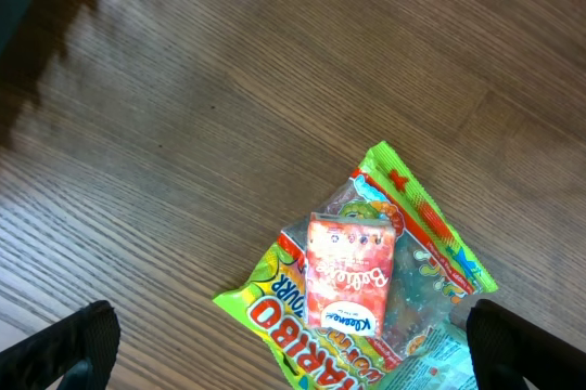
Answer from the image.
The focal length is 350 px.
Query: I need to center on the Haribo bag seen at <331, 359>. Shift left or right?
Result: Easy: right.
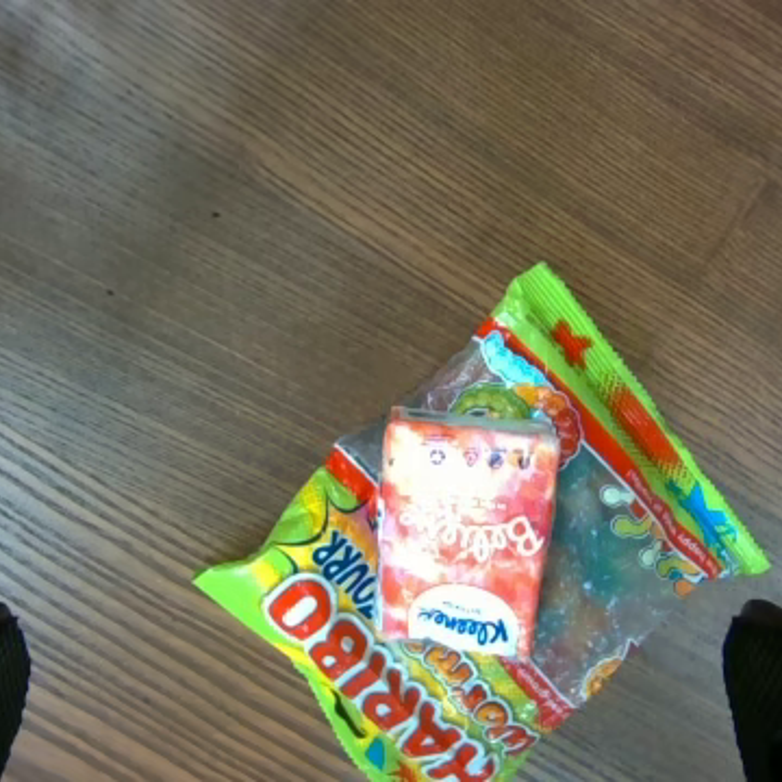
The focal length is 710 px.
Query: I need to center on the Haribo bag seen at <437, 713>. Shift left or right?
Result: Easy: right.
